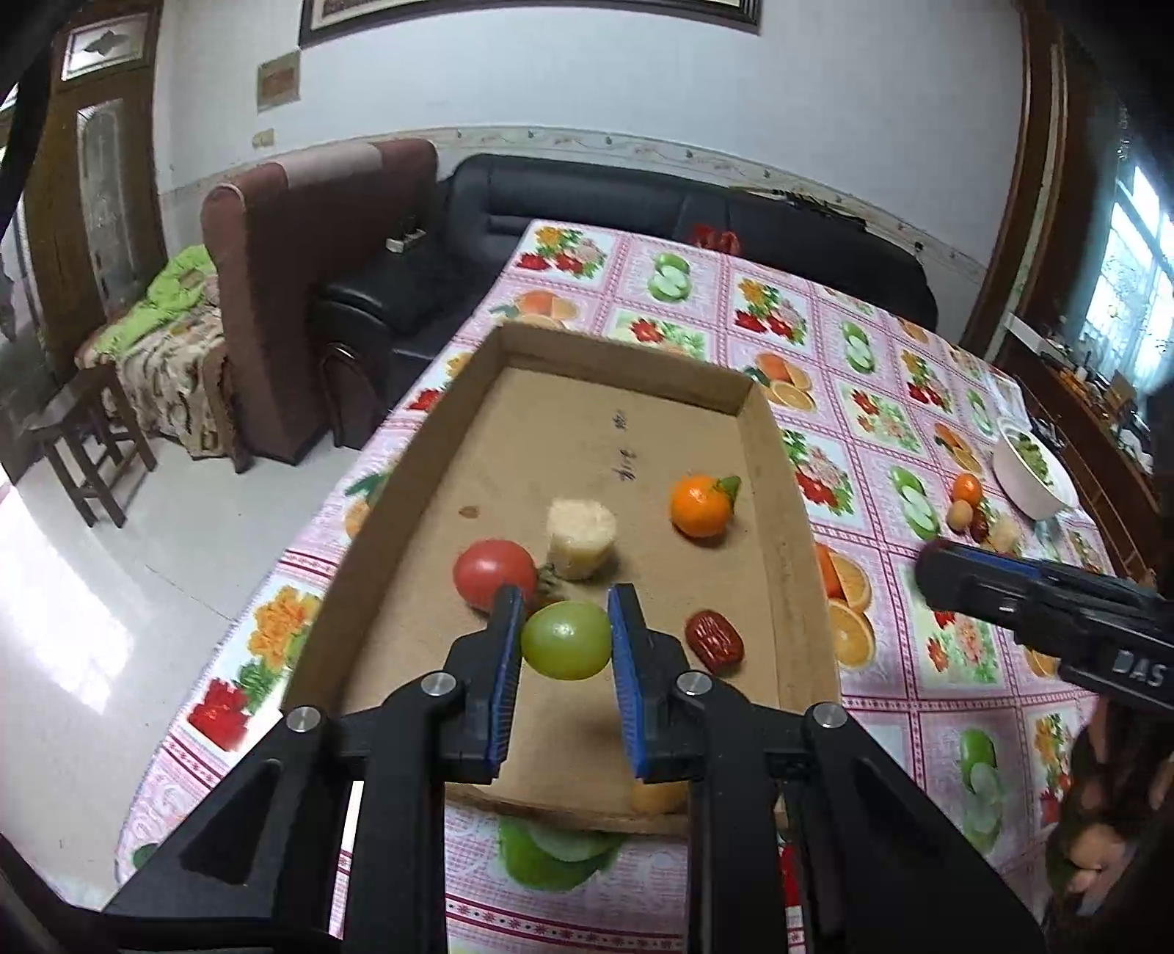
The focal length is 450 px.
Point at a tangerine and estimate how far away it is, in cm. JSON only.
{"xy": [701, 505], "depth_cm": 22.9}
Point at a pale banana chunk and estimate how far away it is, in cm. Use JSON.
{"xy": [582, 538], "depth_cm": 19.6}
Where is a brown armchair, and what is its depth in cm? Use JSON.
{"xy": [294, 294], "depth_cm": 103.2}
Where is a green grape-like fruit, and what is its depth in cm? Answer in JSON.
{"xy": [567, 639], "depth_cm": 11.0}
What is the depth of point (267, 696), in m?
0.150
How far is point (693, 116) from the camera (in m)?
1.194
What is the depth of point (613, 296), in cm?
44.6
